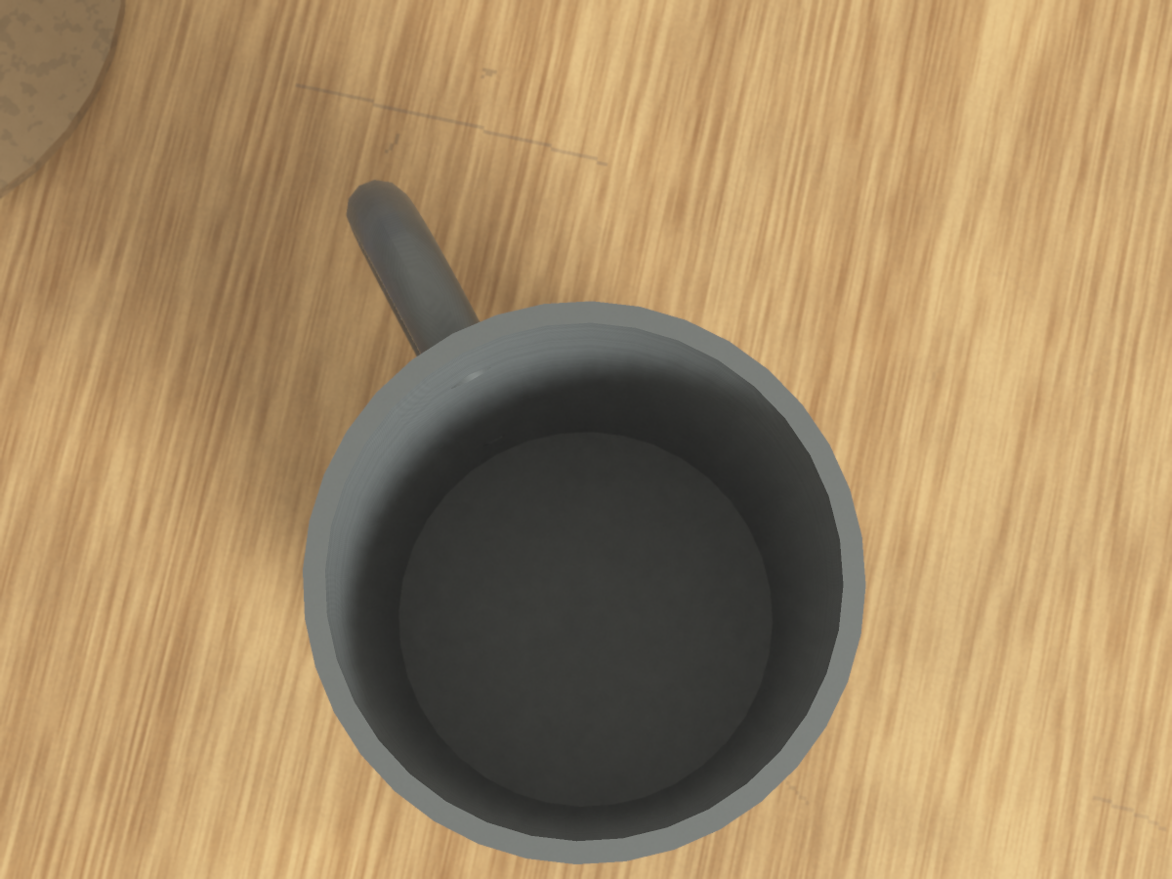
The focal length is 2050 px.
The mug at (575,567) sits 38.1 cm from the camera.
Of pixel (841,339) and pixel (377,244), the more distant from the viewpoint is pixel (841,339).
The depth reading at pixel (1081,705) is 38.2 cm.
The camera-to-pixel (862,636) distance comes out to 38.3 cm.
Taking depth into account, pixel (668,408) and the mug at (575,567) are 5.5 cm apart.
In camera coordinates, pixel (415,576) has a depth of 38.1 cm.
